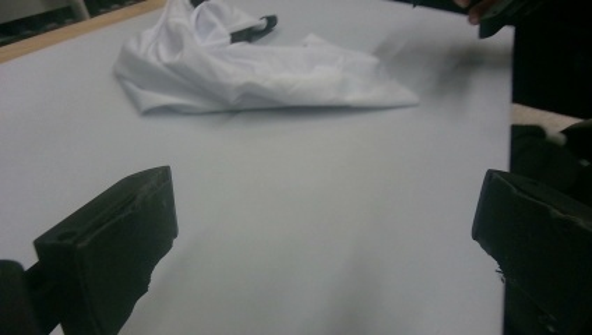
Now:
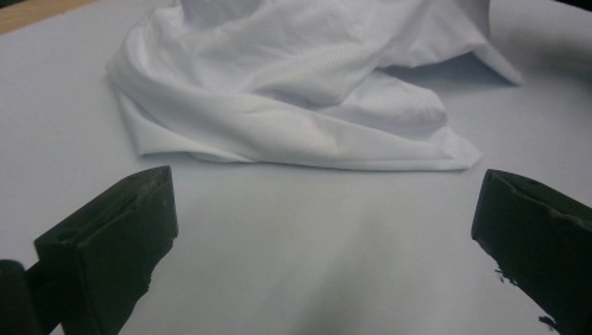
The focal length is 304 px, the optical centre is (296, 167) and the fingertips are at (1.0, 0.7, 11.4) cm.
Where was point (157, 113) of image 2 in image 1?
[151, 87]
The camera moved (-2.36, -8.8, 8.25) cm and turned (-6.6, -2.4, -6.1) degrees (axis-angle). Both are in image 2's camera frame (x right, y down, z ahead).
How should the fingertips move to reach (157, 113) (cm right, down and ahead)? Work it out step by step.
Same point in image 1: (151, 87)
Lens distortion: small
Corrected for the turn = (151, 87) rotated by (6.6, 2.4, 6.1) degrees = (172, 35)
Disparity in y = 35 - 113 = -78 px
Pixels from centre = 35 - 167 = -132 px
Depth = (focal length * move down - pixels from centre * move ahead) / disparity = (304 * (-8.8) - (-132) * 8.25) / (-78) = (-2675.2 - (-1089)) / (-78) = -1586.2 / (-78) = 20.3 cm
Right of the camera = (x - centre x) * depth / focal length = (157 - 296) * 20.3 / 304 = -9.3 cm
Down from the camera = (y - centre y) * depth / focal length = (113 - 167) * 20.3 / 304 = -3.6 cm
From the fingertips = (right, down, depth) - fingertips = (-9.3, -3.6, 20.3) - (1.0, 0.7, 11.4) = (-10.3, -4.3, 8.9) cm
Between the fingers? no
